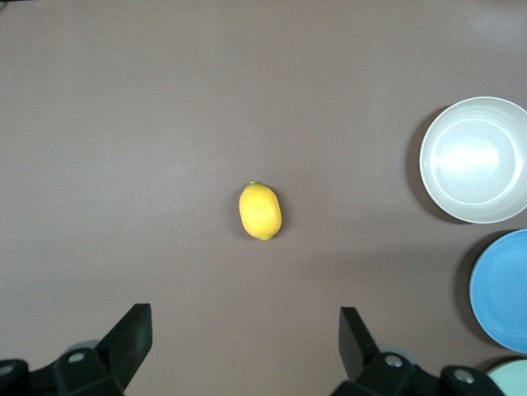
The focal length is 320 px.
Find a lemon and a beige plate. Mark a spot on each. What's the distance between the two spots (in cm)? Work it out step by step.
Lemon: at (261, 211), depth ≈ 46.8 cm
Beige plate: at (428, 165), depth ≈ 50.9 cm
Difference in the image plane ≈ 27.7 cm
Depth difference = 50.9 − 46.8 = 4.1 cm
Straight-line distance = √(difference in the image plane² + depth difference²) = √(27.7² + 4.1²) = 28.0 cm
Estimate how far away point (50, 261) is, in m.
0.543
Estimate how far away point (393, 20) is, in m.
0.517
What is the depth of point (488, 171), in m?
0.510
